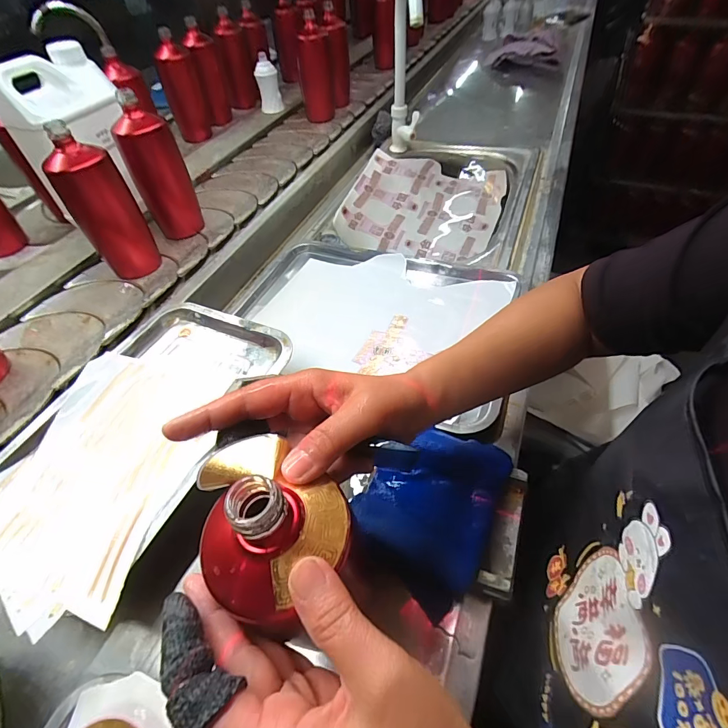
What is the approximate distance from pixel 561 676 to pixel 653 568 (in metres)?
0.105

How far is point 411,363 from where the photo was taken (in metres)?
0.492

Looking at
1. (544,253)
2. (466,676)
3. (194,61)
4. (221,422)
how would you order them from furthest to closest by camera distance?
(194,61) → (544,253) → (466,676) → (221,422)

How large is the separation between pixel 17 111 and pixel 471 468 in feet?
2.464

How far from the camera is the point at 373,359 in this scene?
495mm

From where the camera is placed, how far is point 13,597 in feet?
0.982

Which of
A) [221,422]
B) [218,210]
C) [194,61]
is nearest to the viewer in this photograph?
[221,422]

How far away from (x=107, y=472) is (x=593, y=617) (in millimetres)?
410

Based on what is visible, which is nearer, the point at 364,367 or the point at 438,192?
the point at 364,367

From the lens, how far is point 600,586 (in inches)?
9.63

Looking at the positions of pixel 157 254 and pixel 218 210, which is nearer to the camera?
pixel 157 254

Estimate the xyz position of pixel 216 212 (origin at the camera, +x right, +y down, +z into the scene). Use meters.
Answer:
(-0.277, -0.286, 0.740)

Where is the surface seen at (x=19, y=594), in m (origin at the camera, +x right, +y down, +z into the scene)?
(-0.264, 0.177, 0.301)

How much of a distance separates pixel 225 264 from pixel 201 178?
32.4 centimetres

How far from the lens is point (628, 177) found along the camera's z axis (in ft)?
4.651

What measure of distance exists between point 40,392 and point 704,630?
0.617m

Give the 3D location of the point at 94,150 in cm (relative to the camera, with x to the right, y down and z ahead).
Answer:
(-36.2, -28.6, 52.7)

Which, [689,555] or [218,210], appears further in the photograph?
[218,210]

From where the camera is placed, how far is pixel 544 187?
73.7 cm

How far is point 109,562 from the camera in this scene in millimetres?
312

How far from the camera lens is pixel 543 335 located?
332 mm

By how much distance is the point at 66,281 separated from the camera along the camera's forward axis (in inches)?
24.74

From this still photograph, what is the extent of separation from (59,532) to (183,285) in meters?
0.370
